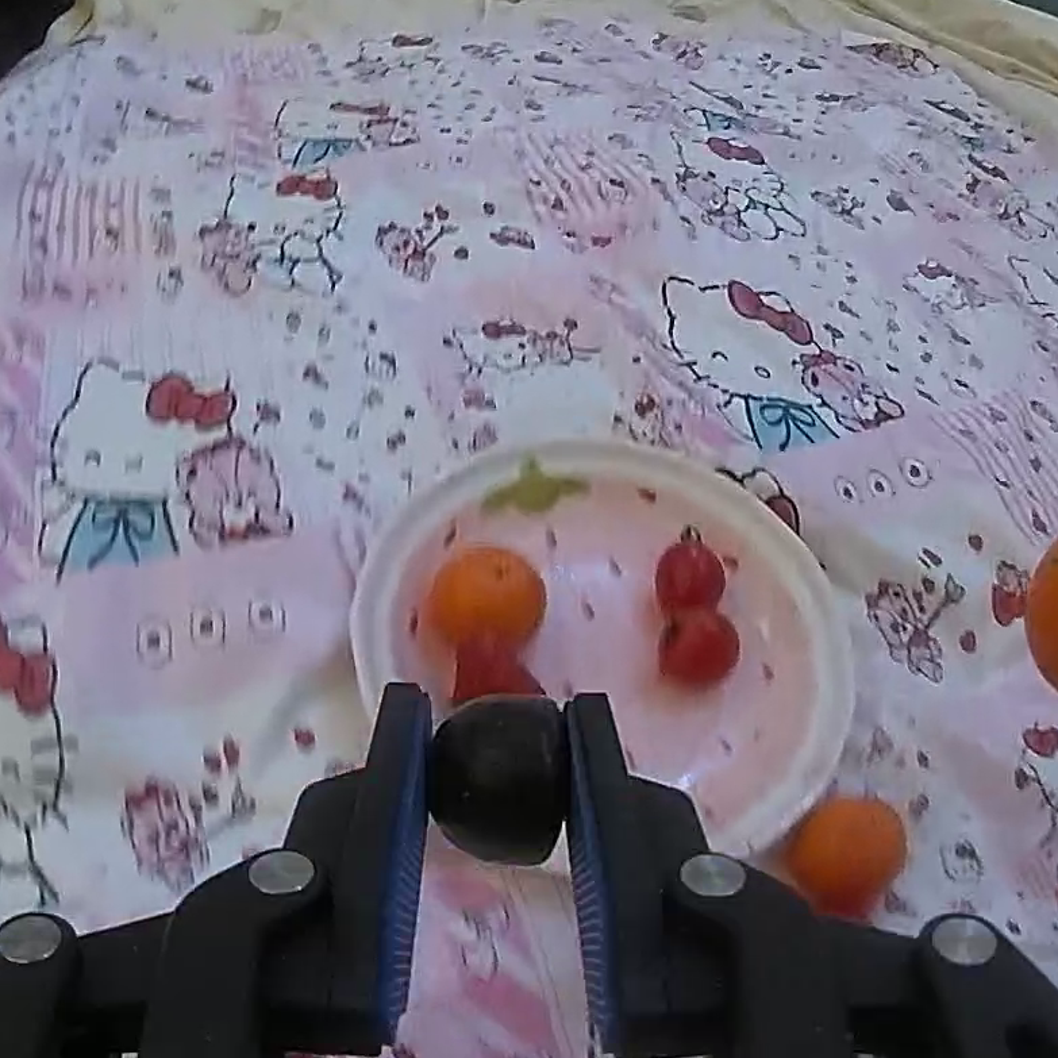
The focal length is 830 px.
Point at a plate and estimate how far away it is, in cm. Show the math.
Position in the image: (810, 703)
Opposite edges: (386, 526), (853, 712)
Size in pixels = √((853 − 386)² + (712 − 526)²) = 503 px
True size ≈ 20.2 cm
Depth = focal length × true size / size in pixels = 830 × 20.2 / 503 = 33.3 cm
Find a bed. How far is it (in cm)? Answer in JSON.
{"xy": [162, 392], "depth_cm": 37.8}
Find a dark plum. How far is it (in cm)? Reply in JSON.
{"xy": [497, 774], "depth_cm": 10.7}
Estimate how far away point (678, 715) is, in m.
0.32
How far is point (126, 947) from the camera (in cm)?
7.0
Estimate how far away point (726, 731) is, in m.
0.32
